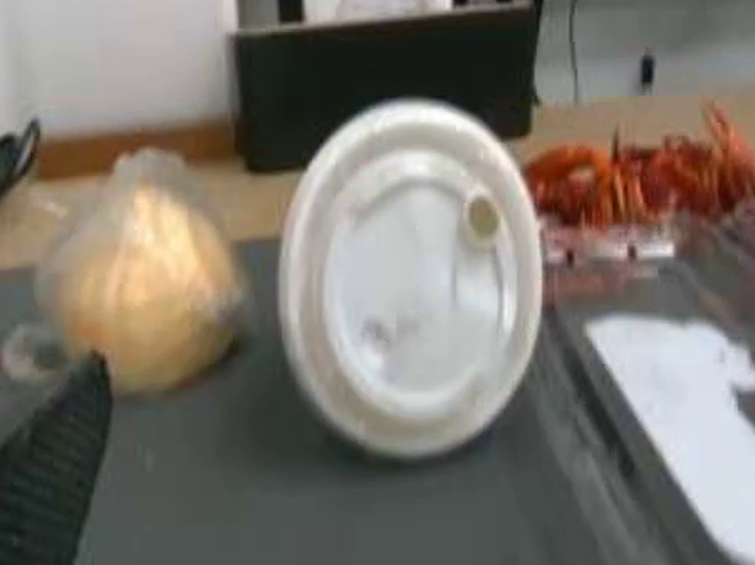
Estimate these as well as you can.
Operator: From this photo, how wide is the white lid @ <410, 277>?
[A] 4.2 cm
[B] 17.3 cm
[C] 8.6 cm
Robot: C
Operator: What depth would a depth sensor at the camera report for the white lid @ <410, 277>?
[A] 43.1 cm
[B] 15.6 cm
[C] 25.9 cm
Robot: C
